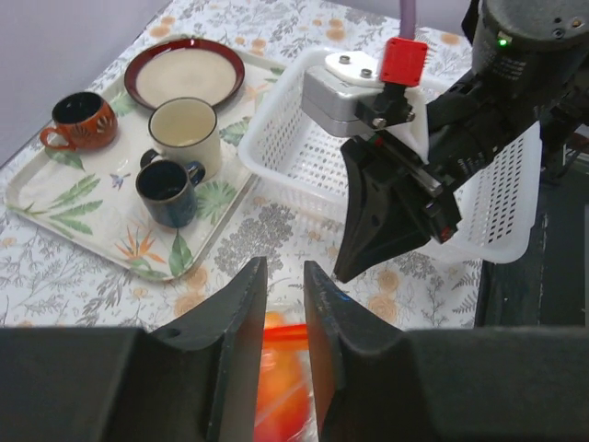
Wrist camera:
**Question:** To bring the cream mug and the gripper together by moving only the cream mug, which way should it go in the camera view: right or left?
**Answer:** Right.

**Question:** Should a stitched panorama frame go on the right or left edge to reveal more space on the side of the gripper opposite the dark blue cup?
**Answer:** Right.

